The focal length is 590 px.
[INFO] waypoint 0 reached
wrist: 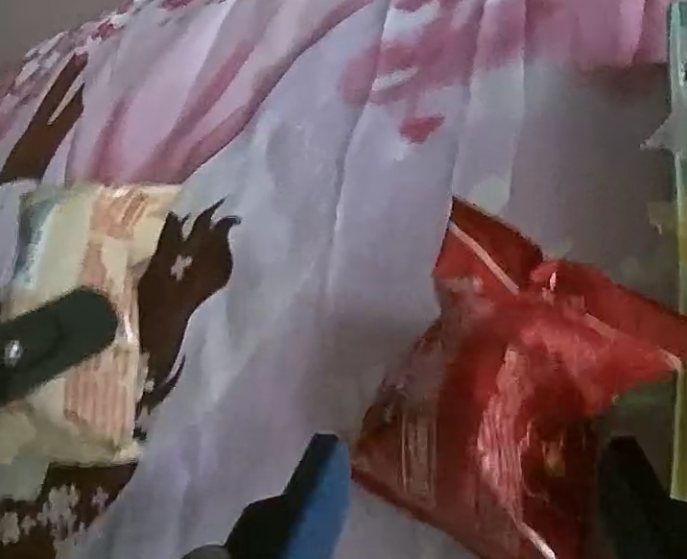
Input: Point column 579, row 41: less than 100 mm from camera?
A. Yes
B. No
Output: B
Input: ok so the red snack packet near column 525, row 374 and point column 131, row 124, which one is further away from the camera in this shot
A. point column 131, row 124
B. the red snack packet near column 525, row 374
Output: A
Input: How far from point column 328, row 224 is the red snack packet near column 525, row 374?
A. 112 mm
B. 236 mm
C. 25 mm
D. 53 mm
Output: A
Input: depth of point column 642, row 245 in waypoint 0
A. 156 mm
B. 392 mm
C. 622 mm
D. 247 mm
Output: A
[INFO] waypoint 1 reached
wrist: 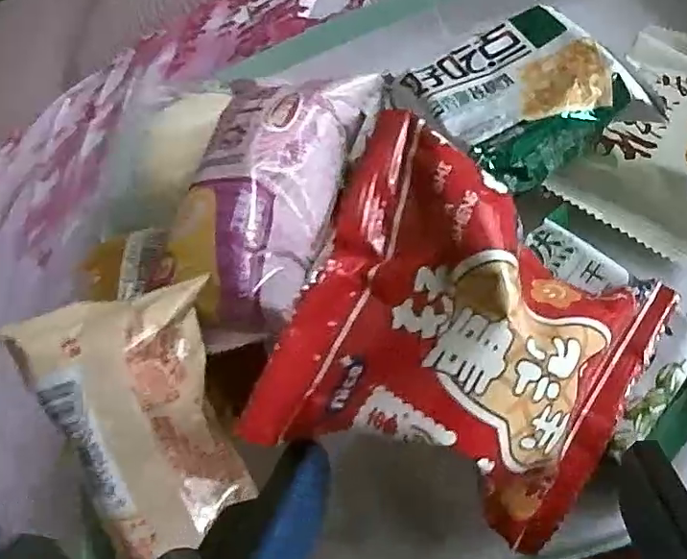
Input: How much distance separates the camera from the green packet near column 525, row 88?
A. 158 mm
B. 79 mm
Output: A
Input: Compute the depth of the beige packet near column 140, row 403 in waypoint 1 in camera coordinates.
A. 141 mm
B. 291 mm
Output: A
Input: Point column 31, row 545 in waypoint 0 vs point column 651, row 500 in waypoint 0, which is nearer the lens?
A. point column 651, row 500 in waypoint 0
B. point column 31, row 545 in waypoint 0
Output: A
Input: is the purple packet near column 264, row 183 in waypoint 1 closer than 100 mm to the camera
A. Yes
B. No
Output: B
